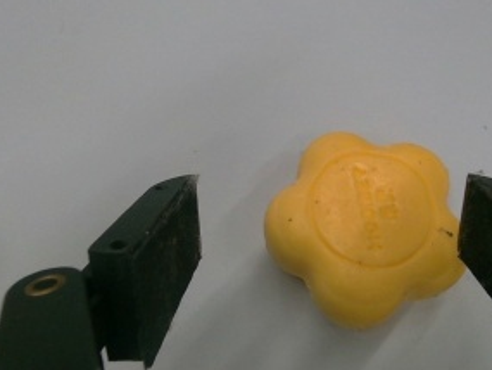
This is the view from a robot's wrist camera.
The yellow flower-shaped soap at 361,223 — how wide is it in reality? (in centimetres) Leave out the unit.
6
